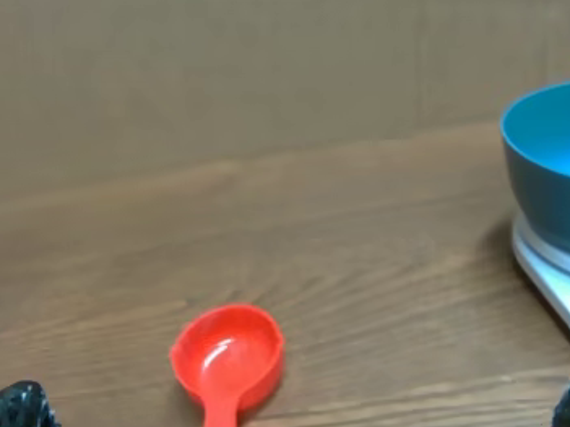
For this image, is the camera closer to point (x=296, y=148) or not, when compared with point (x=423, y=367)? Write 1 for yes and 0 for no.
0
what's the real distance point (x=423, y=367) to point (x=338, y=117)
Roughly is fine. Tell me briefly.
The actual distance between point (x=423, y=367) and point (x=338, y=117) is close to 358 millimetres.
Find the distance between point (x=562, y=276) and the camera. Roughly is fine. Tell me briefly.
Looking through the camera, point (x=562, y=276) is about 319 millimetres away.
